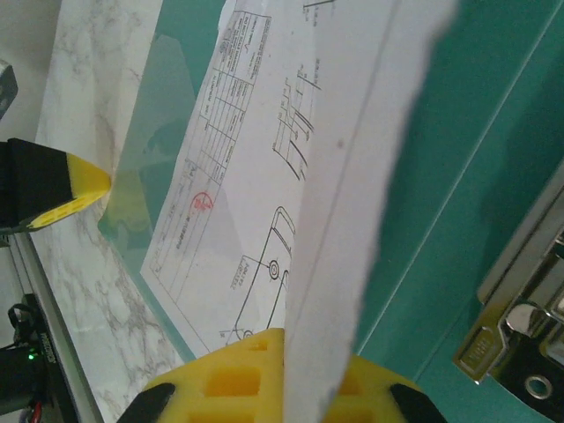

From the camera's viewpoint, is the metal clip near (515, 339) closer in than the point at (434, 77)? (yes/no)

Yes.

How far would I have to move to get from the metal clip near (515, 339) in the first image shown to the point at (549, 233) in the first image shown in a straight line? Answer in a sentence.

They're about 0.03 m apart.

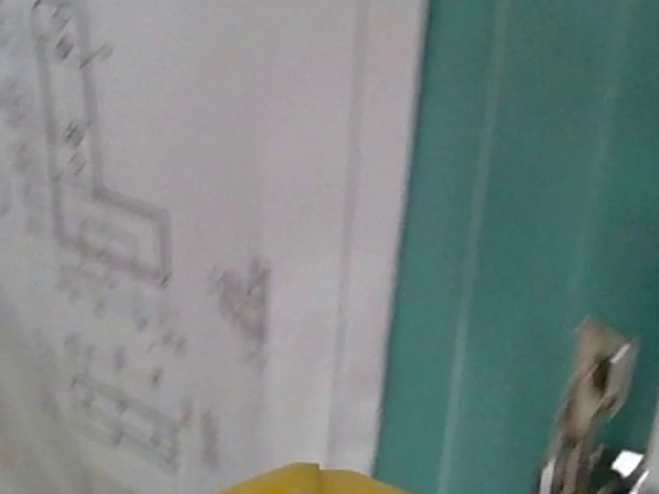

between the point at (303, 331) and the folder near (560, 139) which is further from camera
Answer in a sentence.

The point at (303, 331) sits farther back.

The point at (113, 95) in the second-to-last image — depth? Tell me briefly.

Roughly 0.29 m.

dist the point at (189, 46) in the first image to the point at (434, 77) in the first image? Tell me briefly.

Somewhere around 0.16 m.

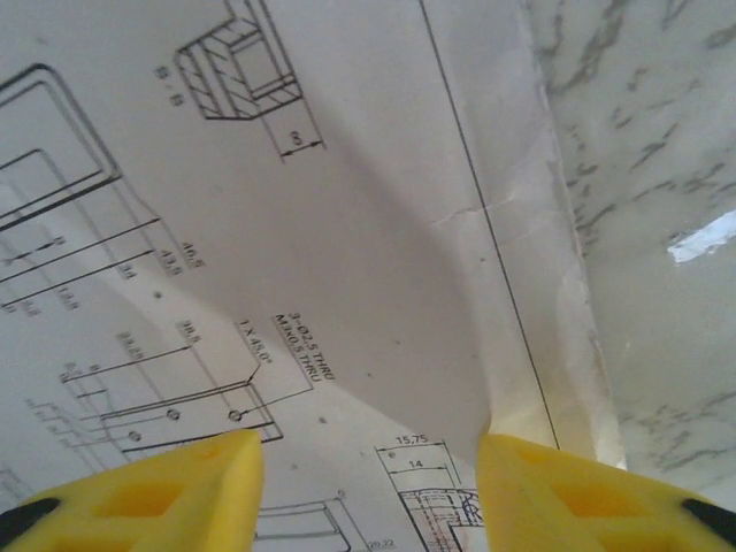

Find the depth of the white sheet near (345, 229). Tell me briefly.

0.08 m.

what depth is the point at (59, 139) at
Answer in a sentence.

Its depth is about 0.08 m.

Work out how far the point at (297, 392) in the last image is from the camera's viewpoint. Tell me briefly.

About 0.10 m.

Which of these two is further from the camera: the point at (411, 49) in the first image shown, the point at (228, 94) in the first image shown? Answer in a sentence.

It would be the point at (228, 94) in the first image shown.

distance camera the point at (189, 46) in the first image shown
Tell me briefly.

0.21 m from the camera.

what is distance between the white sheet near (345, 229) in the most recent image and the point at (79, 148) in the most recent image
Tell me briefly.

Close to 0.05 m.

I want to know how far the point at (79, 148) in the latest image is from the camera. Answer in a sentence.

I'd say 0.08 m.

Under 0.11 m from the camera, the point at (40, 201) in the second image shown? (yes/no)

No.

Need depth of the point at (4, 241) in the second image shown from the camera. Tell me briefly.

Depth: 0.25 m.

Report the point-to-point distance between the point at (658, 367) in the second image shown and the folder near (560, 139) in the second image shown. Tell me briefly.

Approximately 0.04 m.

